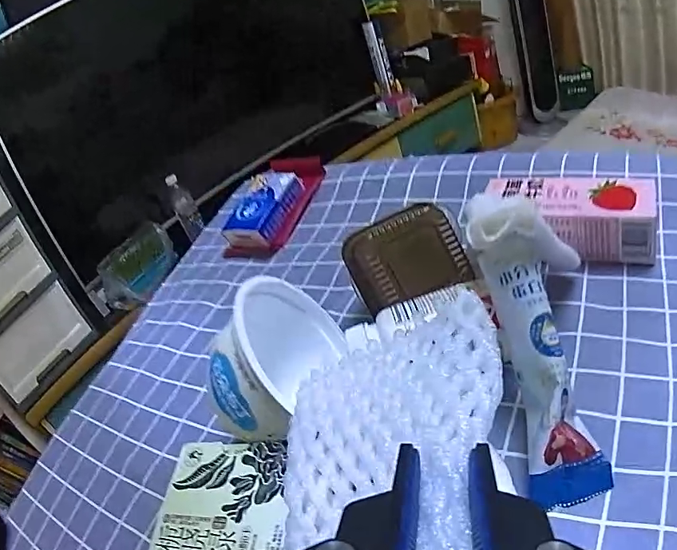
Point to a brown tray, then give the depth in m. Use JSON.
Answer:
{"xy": [407, 255], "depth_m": 0.285}

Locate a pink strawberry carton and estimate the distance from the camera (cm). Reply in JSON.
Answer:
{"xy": [595, 211], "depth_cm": 27.4}

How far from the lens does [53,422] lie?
45.17 inches

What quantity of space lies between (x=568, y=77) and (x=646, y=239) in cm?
238.2

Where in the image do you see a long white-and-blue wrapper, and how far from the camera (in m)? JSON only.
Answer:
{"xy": [539, 335], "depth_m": 0.195}

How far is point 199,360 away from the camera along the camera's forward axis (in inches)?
14.33

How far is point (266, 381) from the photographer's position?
212 millimetres

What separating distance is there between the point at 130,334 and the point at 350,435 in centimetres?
35.1

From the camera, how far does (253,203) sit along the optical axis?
0.475 metres

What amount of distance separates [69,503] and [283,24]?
175.2cm

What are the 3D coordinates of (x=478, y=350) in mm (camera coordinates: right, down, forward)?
(44, 24, 148)

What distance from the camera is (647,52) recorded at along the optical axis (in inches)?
81.14

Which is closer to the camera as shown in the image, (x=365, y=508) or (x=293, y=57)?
(x=365, y=508)

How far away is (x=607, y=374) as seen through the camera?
0.222m

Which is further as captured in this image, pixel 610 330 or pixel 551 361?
pixel 610 330

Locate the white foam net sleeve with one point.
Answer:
(399,407)

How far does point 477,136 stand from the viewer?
208.3 cm

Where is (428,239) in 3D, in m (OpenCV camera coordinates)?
(0.052, -0.022, 0.287)

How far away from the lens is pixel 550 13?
2.071 m

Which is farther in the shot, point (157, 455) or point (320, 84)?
point (320, 84)

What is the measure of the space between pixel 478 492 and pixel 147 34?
1.655 meters
